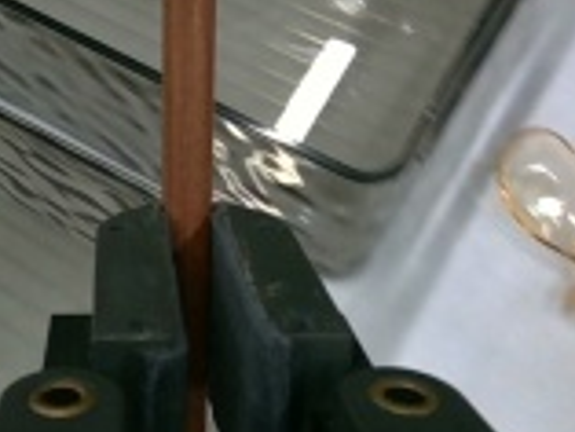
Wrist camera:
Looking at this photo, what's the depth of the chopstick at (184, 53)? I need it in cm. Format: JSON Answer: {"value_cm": 8.8}
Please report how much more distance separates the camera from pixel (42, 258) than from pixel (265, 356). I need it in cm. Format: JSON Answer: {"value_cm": 19.1}
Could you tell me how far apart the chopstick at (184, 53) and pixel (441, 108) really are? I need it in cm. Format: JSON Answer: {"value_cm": 13.8}
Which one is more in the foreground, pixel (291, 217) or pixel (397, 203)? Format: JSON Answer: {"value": "pixel (291, 217)"}
